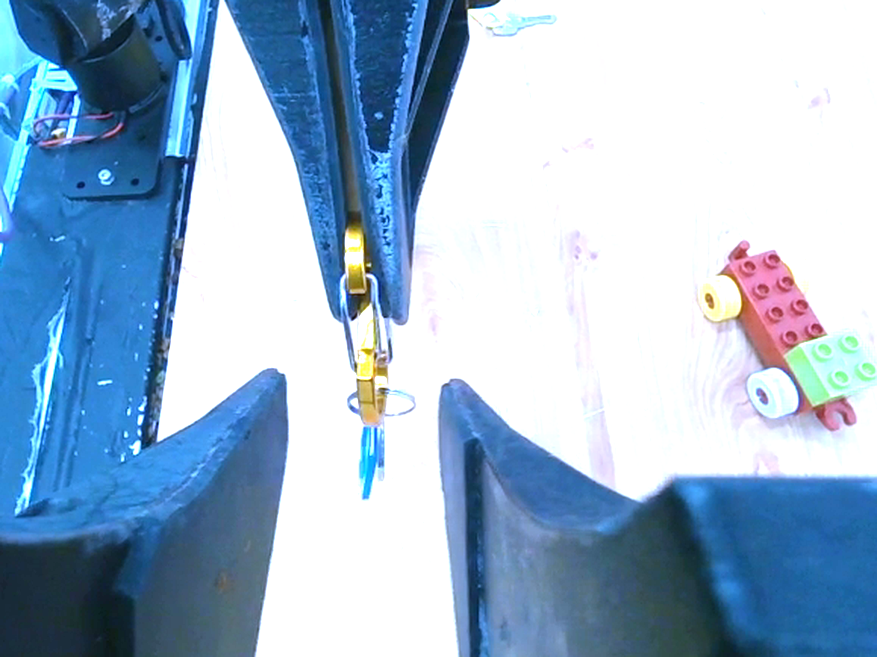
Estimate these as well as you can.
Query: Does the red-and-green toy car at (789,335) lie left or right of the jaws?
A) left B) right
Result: B)
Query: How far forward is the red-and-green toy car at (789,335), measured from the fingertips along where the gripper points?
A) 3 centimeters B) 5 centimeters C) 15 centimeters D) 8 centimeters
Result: C)
